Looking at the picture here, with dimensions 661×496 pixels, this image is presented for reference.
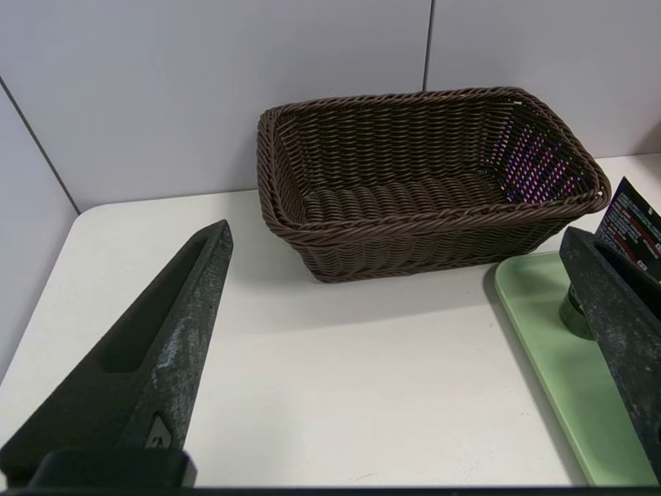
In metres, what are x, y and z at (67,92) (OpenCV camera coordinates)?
(-0.251, -0.148, 0.440)

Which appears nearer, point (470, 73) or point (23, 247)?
point (23, 247)

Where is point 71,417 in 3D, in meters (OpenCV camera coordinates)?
(-0.038, 0.025, 0.067)

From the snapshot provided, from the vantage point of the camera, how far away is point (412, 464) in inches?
11.99

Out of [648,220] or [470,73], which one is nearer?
[648,220]

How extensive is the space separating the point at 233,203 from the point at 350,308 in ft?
0.68

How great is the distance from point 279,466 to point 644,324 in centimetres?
28.4

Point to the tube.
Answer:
(575, 318)

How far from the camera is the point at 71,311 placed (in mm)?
424

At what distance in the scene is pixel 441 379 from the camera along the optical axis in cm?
34.9

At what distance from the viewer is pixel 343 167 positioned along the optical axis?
50.6 centimetres

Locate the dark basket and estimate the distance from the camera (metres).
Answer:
(424, 180), 0.518 metres

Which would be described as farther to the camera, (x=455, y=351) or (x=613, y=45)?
(x=613, y=45)

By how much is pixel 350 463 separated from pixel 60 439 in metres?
0.28

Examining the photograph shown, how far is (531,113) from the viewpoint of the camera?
454 millimetres

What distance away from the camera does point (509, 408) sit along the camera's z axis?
1.075 ft

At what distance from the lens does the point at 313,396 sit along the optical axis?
347 mm

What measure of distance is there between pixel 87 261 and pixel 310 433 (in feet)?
0.99

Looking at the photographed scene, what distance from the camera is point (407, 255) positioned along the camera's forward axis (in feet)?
1.30
